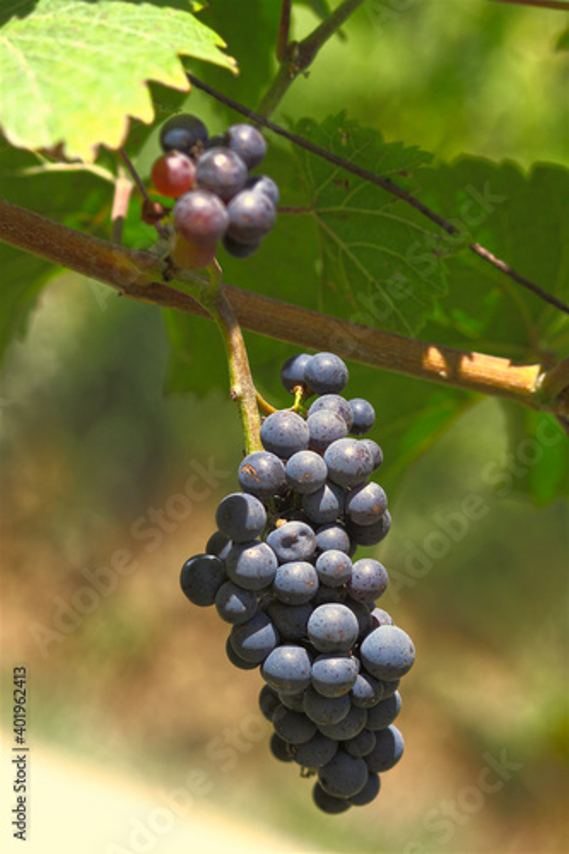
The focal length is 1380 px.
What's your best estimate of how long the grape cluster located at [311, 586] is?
Looks like 12.9 centimetres.
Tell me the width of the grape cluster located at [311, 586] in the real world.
Around 5.7 centimetres, I'd say.
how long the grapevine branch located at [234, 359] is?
My estimate is 5.4 centimetres.
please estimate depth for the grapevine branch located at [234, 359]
Estimated at 38.3 centimetres.
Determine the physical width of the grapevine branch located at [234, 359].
Around 0.5 centimetres, I'd say.
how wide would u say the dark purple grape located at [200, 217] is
The dark purple grape located at [200, 217]: about 1.4 centimetres.
